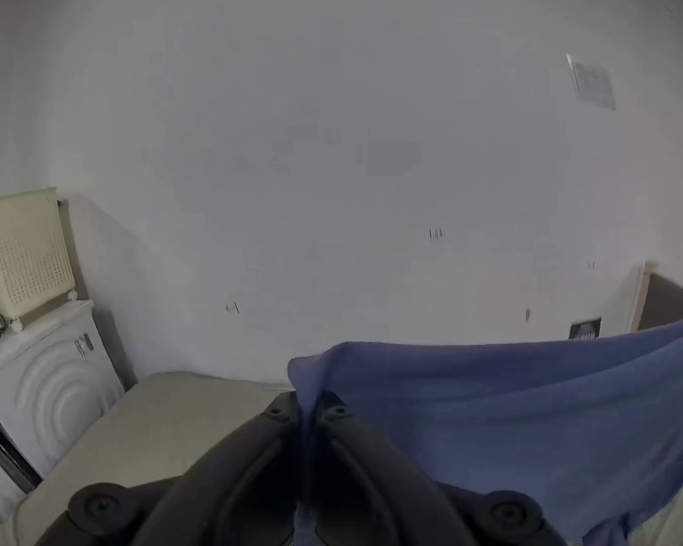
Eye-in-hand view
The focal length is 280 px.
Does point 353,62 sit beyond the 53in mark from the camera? No.
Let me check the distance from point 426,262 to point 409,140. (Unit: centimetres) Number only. 33.7
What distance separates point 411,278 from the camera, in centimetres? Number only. 79.6
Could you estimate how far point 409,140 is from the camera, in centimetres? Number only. 68.8
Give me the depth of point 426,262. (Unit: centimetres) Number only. 78.0
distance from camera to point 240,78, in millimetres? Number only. 659
